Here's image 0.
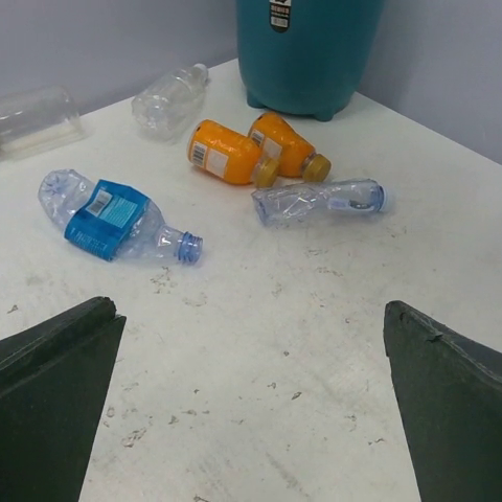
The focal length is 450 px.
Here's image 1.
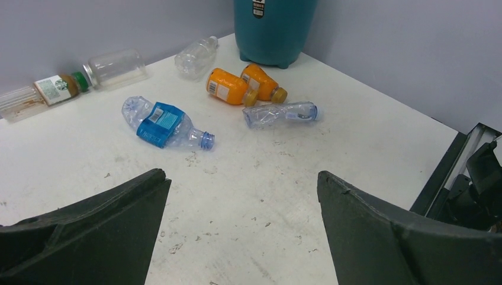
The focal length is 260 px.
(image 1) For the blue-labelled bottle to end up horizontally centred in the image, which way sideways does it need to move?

right

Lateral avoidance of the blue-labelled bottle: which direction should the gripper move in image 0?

right

